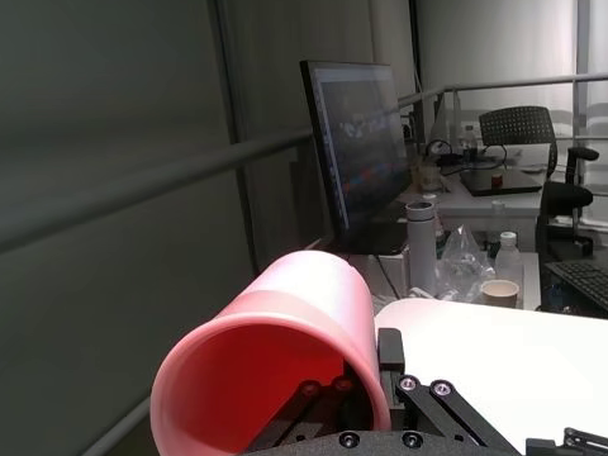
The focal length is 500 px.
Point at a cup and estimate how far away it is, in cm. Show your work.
Pixel: (499, 293)
Edge pixels: (483, 293), (517, 293)
Span in pixels = 517 - 483 = 34 px
Real span: about 6.5 cm
Distance = focal length * real span / span in pixels = 500 * 6.5 / 34 = 95.6 cm
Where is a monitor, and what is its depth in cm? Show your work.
Pixel: (351, 96)
Edge pixels: (345, 64), (374, 213)
Span in pixels = sqrt((374 - 345)^2 + (213 - 64)^2) = 152 px
Real span: about 35.7 cm
Distance = focal length * real span / span in pixels = 500 * 35.7 / 152 = 117.4 cm
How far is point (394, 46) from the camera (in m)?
2.894
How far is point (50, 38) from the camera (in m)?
0.849
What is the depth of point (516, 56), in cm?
292.2
